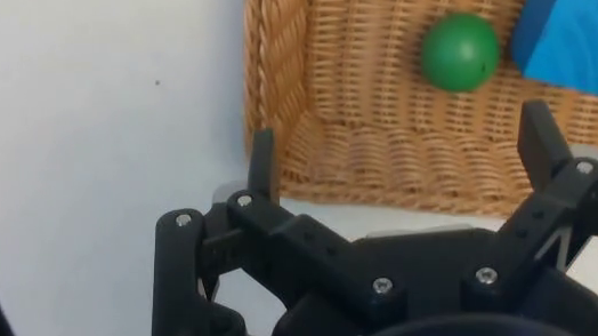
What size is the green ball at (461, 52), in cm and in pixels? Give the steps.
Real size ~ 4.3 cm
Edge pixels: (421, 52), (499, 52)
Apparent size = 499 - 421 = 78 px
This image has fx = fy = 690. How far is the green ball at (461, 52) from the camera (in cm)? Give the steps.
Depth = focal length * real size / apparent size = 690 * 4.3 / 78 = 38.0 cm
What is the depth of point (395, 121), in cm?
44.6
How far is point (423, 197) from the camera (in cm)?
41.8
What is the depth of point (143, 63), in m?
0.445
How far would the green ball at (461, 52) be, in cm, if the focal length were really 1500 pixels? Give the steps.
Depth = focal length * real size / apparent size = 1500 * 4.3 / 78 = 82.7 cm
